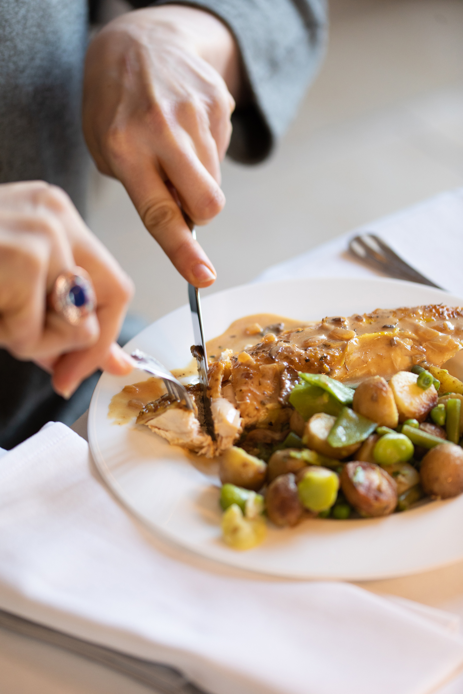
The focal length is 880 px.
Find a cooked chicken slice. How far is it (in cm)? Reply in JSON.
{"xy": [176, 425], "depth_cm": 44.0}
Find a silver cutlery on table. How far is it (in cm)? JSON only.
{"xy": [385, 259], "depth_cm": 60.2}
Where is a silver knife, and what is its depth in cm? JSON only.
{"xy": [199, 343], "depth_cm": 49.6}
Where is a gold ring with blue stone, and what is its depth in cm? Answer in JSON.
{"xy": [73, 295], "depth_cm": 33.9}
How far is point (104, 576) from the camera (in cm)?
37.2
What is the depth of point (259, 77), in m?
0.644
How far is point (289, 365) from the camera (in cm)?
48.3
